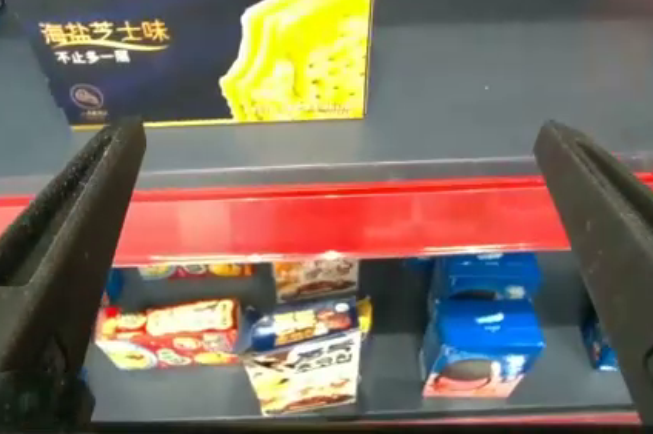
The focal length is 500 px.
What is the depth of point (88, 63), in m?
0.240
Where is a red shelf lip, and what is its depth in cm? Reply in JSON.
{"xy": [401, 217], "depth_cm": 24.6}
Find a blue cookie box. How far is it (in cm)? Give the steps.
Location: (487, 331)
Opposite edges: (421, 348), (541, 348)
Apparent size = 541 − 421 = 120 px
Actual size ≈ 11.7 cm
Distance = focal length × actual size ÷ apparent size = 500 × 11.7 ÷ 120 = 48.8 cm
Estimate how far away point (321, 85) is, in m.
0.246
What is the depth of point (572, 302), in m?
0.610
